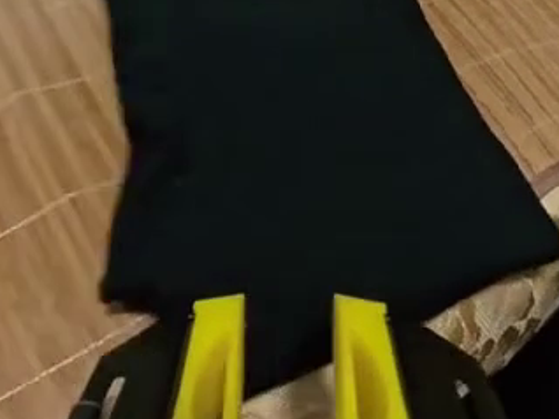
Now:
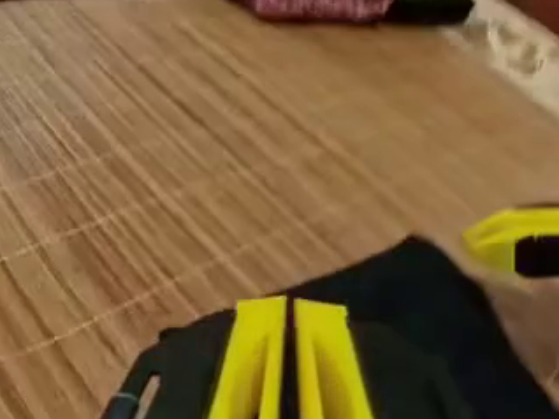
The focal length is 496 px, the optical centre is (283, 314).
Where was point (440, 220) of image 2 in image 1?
out of view
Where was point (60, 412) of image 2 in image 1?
out of view
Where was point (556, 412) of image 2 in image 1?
[435, 57]
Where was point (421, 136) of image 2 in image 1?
out of view
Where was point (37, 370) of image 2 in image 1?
out of view
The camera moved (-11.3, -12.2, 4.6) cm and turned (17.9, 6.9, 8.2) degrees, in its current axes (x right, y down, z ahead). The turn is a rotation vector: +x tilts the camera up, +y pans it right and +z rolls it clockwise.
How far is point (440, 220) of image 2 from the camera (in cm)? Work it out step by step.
Match in image 1: out of view, so can't triangulate
Depth ≈ 36.6 cm
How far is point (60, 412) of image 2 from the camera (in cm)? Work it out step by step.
Match in image 1: out of view, so can't triangulate
Depth ≈ 18.8 cm
